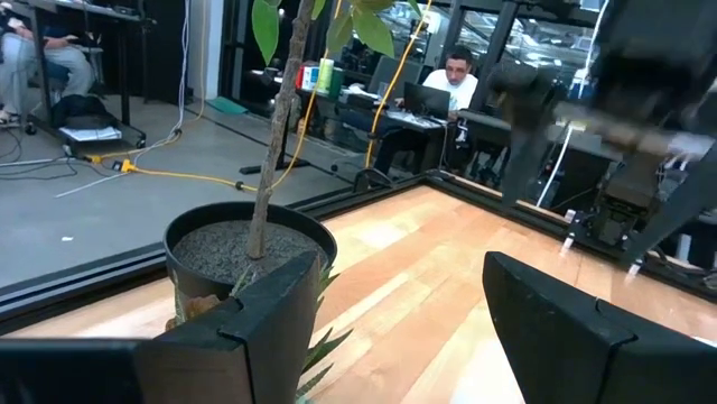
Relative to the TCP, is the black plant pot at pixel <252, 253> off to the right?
no
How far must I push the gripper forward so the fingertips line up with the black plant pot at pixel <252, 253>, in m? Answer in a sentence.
To be level with the black plant pot at pixel <252, 253>, the gripper must still advance 0.135 m.
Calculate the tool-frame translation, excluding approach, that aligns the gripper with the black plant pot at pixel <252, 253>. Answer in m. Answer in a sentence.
Aligning the claw with the black plant pot at pixel <252, 253> in the end effector's frame takes 0.089 m to the left and 0.065 m down.
